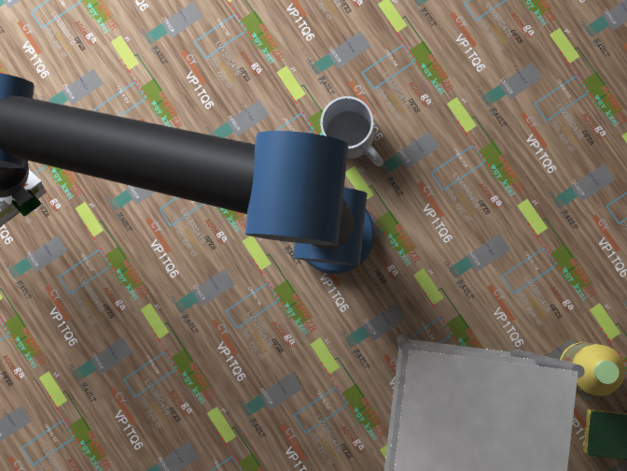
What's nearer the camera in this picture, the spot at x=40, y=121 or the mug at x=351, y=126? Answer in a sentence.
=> It's the spot at x=40, y=121.
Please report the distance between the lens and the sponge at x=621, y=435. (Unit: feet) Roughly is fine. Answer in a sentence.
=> Its depth is about 5 ft.
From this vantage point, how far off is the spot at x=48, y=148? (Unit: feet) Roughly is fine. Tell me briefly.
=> 4 ft.
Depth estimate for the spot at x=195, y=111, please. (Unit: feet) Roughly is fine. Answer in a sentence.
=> I'd estimate 5 ft.
